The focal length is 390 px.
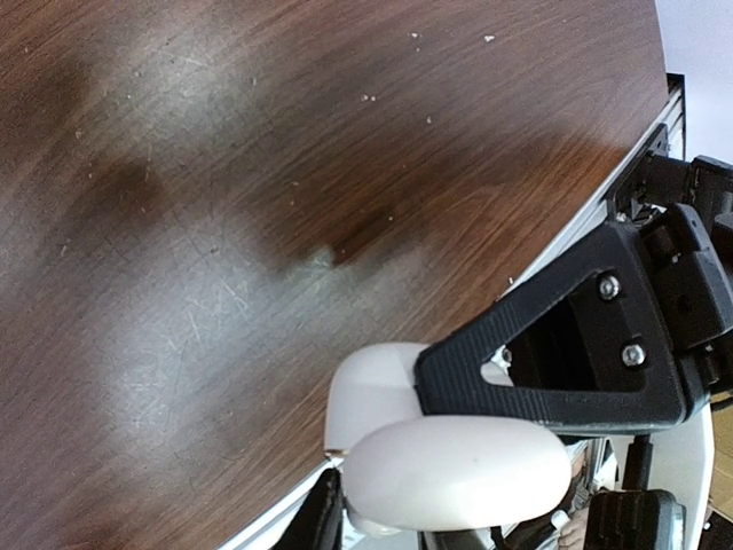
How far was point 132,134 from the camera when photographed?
12.8 cm

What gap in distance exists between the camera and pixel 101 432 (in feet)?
0.524

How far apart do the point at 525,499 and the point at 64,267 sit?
184 millimetres

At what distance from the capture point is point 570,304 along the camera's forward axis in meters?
0.107

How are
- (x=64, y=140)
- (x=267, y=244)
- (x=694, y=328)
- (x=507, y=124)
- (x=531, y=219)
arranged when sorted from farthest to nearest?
(x=531, y=219)
(x=507, y=124)
(x=267, y=244)
(x=64, y=140)
(x=694, y=328)

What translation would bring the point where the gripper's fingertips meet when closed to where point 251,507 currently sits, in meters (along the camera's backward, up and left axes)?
(-0.141, -0.103, 0.090)

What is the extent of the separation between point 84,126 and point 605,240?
0.193m

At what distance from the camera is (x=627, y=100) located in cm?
32.1

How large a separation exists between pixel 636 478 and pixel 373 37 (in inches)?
8.88

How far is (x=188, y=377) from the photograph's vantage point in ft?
0.589

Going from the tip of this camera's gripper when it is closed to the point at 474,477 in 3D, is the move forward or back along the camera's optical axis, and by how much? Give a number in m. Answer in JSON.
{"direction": "back", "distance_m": 0.026}

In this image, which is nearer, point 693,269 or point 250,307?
point 693,269

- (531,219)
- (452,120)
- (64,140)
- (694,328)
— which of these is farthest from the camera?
(531,219)

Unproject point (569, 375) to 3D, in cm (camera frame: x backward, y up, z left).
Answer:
(-11.3, -2.9, -6.3)

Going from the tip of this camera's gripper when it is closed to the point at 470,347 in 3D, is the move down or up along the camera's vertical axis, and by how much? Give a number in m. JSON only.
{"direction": "up", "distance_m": 0.038}

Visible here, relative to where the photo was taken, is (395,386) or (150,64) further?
(150,64)

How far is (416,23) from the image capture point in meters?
0.176

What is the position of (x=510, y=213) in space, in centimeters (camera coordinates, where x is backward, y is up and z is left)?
(-26.9, 5.4, -9.8)

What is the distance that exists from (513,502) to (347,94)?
0.590 feet

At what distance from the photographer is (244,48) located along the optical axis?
0.140m

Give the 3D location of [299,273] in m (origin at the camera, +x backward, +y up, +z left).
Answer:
(-0.195, 0.007, 0.040)

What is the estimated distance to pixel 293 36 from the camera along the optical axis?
14.8 centimetres

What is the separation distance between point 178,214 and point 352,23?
12.3cm

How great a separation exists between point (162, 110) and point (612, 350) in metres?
0.185

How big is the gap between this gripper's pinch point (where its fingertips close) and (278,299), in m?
0.122

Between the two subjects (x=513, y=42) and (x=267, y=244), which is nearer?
(x=267, y=244)

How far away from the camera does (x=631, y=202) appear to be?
372 mm
